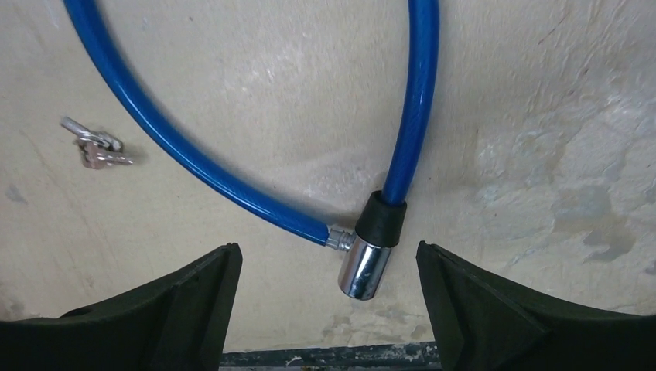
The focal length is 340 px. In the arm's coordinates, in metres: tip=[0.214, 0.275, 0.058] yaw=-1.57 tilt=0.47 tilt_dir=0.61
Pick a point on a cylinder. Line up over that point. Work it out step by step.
Cylinder: pixel (365, 267)
Where the gripper would land: (354, 220)
Error right in the picture ≈ 0.011 m
Error up in the picture ≈ -0.017 m
Picture right, in the arm's axes = (cos(yaw), sin(yaw)) = (cos(-1.57), sin(-1.57)) = (0.001, -1.000)
Picture up, in the arm's axes = (-sin(yaw), cos(yaw)) = (1.000, 0.001)
Move = error right × picture right + error up × picture up = 0.011 × (0.001, -1.000) + (-0.017) × (1.000, 0.001) = (-0.017, -0.011) m
New position = tip + move = (0.214, 0.275) + (-0.017, -0.011) = (0.197, 0.264) m
Distance to move = √((-0.017)² + (-0.011)²) = 0.02025 m
Lined up before the move (within 0.02 m)? 0.02025 ≥ 0.02, so no
